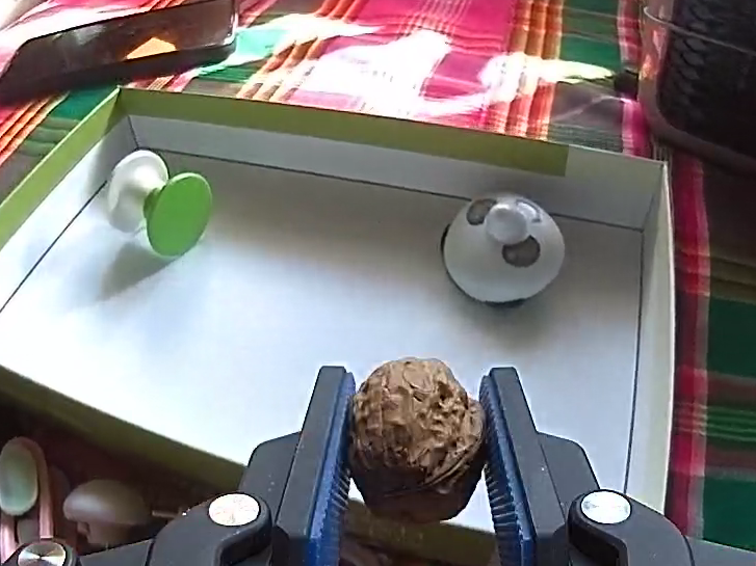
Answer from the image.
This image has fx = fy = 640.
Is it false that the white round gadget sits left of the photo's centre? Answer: Yes.
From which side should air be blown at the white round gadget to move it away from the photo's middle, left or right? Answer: Left.
